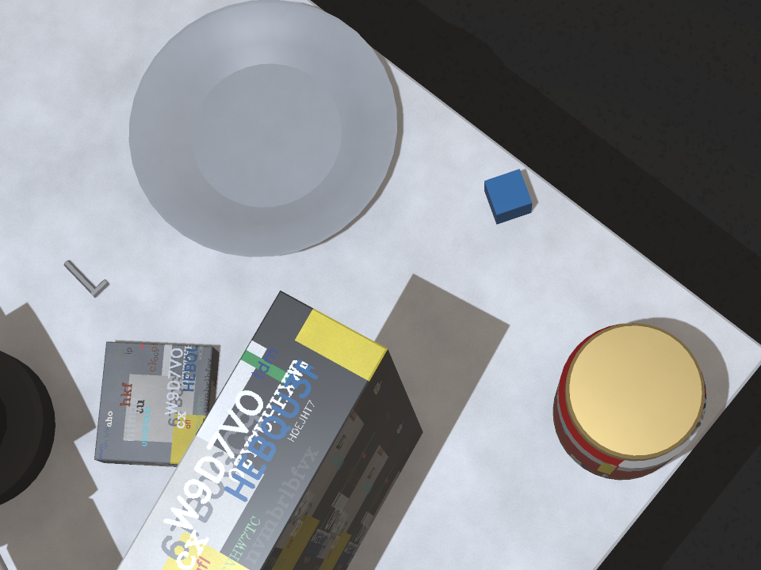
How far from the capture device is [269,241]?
0.95 metres

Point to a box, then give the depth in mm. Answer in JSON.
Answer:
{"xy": [153, 401], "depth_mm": 930}

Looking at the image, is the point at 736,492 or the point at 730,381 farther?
the point at 736,492

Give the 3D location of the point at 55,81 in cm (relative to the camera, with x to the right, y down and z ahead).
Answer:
(-23.3, -14.6, 101.3)

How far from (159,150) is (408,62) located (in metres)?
0.95

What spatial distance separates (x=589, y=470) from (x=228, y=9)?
40.3 centimetres

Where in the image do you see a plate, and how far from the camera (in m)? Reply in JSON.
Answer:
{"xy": [262, 128], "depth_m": 0.988}

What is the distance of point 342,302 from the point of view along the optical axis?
0.96 m

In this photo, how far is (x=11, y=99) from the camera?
3.321 ft

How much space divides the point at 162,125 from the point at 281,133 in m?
0.08

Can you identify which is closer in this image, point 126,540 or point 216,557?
point 216,557

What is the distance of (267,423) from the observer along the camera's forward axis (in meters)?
0.62

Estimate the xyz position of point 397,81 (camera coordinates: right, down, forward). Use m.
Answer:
(0.012, -0.143, 0.992)

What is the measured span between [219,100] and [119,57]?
0.08 metres

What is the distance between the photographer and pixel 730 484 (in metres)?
1.73

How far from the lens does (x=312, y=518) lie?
67.1cm

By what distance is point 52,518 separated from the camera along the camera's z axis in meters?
0.94

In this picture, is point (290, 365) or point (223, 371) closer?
point (290, 365)

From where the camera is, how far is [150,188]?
96.6 centimetres
